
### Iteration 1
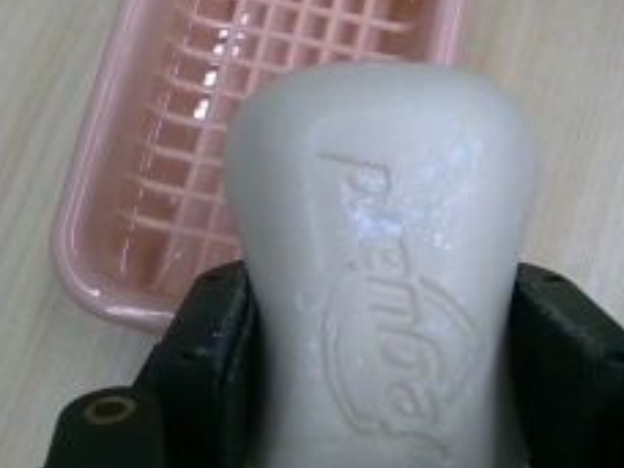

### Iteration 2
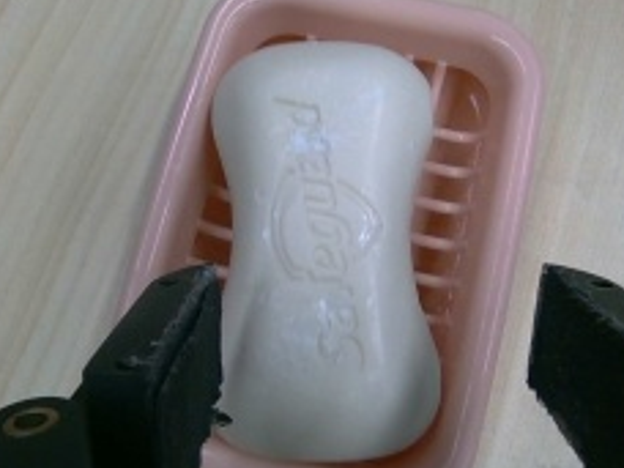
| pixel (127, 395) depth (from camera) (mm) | 66 |
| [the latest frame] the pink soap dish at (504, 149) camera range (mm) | 140 |
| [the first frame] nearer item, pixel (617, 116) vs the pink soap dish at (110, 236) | pink soap dish at (110, 236) |
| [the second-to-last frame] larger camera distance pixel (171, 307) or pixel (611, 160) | pixel (611, 160) |
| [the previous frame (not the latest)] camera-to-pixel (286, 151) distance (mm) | 77 |
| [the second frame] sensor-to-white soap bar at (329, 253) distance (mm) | 119 |
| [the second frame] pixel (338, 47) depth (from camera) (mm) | 134 |
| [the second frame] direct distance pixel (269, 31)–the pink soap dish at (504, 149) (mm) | 67 |
